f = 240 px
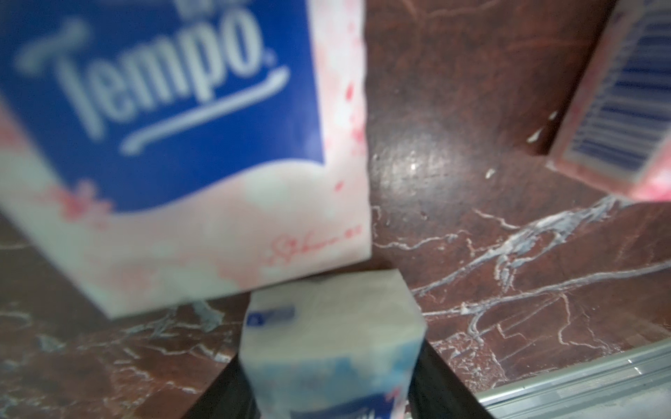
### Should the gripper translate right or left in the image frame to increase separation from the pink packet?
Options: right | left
left

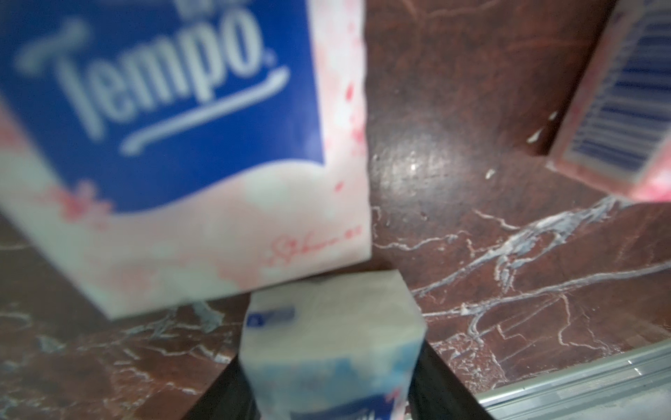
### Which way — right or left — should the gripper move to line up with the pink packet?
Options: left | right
right

